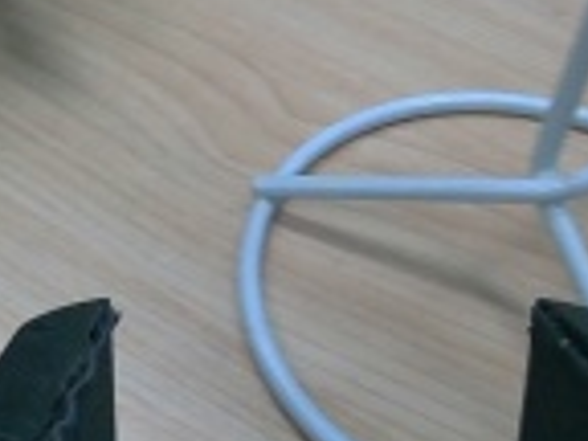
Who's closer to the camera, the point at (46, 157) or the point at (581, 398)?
the point at (581, 398)
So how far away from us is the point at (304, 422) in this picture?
around 181 millimetres
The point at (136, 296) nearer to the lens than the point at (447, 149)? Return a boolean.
true
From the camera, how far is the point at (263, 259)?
around 217 millimetres
